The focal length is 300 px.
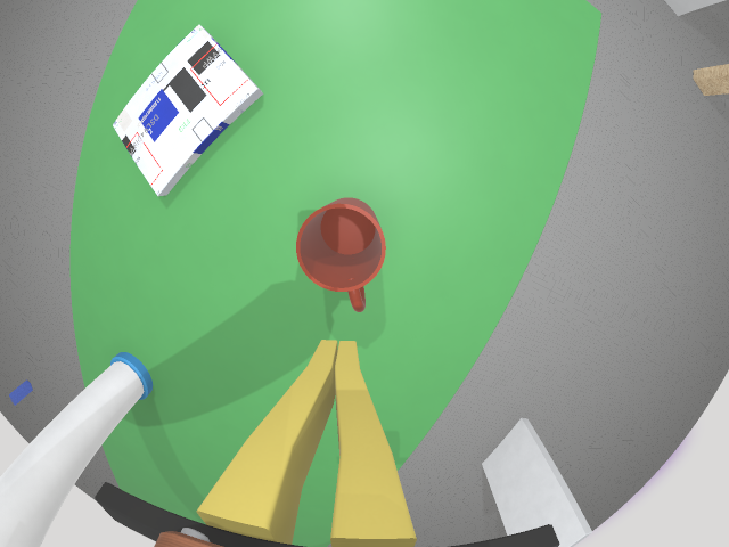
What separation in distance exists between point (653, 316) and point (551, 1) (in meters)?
1.745

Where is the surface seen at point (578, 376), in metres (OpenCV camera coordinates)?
(1.097, 0.530, 1.189)

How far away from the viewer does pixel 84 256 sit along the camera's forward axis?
0.330m

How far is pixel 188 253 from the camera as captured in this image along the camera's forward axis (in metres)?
0.331

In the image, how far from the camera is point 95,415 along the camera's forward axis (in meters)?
0.251

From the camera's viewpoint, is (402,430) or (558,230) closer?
(402,430)

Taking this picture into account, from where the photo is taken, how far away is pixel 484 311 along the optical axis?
355 mm

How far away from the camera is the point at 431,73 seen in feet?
0.896

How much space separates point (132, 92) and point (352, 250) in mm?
380

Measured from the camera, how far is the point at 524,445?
1.128 metres

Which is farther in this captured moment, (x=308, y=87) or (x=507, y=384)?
(x=507, y=384)

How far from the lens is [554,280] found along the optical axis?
1.037 meters

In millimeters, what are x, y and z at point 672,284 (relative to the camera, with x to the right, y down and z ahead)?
(1777, 62, 1051)

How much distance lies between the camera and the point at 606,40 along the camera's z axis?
713 millimetres

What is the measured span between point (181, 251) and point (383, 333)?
27.8 centimetres

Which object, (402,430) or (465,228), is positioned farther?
(402,430)

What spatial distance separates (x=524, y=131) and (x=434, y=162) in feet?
0.405
